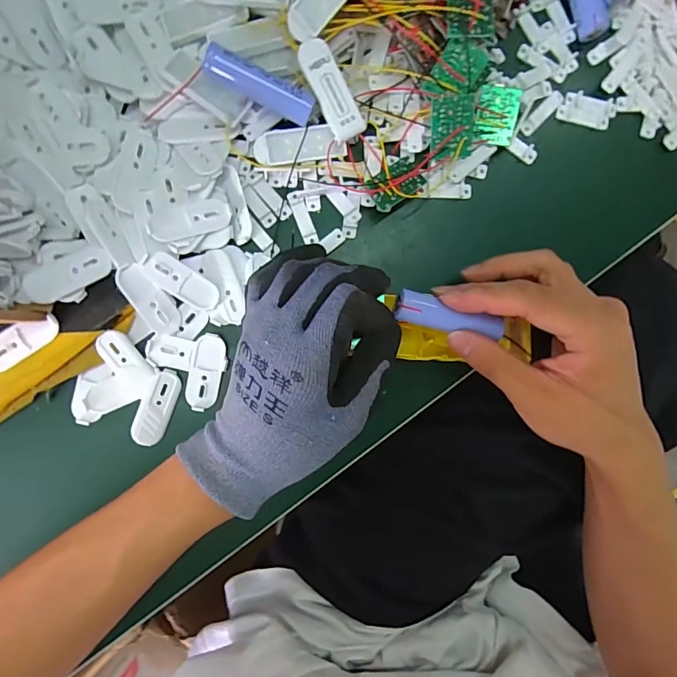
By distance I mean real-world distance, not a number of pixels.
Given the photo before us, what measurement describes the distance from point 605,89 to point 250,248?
0.260 metres

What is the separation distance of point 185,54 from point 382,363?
0.214 m

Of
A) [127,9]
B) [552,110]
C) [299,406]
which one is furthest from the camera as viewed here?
[552,110]

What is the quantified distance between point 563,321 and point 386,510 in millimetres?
220

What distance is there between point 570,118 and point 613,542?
28.6 cm

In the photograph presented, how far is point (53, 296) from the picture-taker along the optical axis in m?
0.249

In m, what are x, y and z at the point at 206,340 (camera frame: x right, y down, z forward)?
(-0.085, 0.001, 0.277)

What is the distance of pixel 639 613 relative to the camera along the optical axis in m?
0.291

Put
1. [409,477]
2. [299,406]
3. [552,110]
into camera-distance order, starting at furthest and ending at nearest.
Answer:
[409,477] > [552,110] > [299,406]

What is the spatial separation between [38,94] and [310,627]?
418 millimetres

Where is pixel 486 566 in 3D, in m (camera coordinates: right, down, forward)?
(0.126, 0.195, 0.367)

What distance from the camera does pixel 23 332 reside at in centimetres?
25.8

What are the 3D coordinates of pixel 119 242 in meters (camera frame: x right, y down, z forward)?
(-0.131, -0.057, 0.258)

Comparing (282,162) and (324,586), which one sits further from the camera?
(324,586)

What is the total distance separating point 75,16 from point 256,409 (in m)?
0.248

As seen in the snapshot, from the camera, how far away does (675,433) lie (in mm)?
316

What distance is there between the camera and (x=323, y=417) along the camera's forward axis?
22.5 cm

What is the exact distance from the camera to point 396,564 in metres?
0.354

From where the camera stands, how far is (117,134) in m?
0.254

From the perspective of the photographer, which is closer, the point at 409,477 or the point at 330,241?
the point at 330,241

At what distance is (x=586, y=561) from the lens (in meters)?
0.327

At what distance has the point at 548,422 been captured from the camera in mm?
245

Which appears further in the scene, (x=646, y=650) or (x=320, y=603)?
(x=320, y=603)
